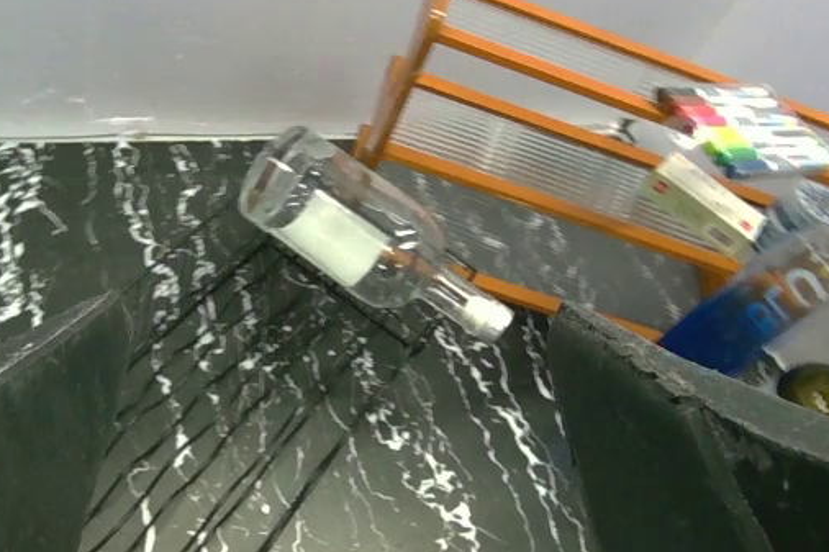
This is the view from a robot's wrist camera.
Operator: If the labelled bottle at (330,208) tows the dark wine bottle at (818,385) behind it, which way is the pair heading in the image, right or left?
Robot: left
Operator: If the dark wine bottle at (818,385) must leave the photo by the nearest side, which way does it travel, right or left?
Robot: right
